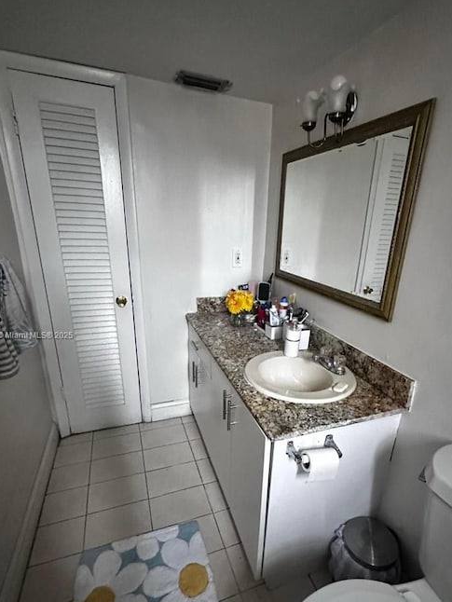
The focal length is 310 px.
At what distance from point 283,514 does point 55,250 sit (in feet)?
5.64

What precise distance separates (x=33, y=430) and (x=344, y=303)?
5.53 feet

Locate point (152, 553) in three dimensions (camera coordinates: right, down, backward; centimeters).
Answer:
(-33, 112, -129)

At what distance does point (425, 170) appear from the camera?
99 cm

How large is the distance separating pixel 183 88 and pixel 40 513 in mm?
2309

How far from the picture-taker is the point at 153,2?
117 cm

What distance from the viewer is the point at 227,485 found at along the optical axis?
1.42 meters

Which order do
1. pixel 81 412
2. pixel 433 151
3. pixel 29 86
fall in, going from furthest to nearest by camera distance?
pixel 81 412
pixel 29 86
pixel 433 151

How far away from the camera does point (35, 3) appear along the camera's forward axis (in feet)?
4.05

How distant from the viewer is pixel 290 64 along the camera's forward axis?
1.48 meters

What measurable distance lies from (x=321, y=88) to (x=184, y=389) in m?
1.90

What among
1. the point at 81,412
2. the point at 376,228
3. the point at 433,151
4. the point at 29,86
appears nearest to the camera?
the point at 433,151

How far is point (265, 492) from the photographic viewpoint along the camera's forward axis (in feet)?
3.22

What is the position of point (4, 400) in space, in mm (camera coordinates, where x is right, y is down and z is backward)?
(-918, 426, -1338)

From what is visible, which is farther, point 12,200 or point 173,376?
point 173,376

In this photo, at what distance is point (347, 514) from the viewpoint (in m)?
1.14

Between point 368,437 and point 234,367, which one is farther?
point 234,367

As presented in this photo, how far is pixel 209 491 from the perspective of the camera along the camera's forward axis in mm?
1611

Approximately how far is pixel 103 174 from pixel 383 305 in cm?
156

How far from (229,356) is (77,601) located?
1124mm

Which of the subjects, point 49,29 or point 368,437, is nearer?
point 368,437

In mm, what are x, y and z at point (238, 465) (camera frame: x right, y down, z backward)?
(53, 695, -1235)

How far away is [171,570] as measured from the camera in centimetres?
121
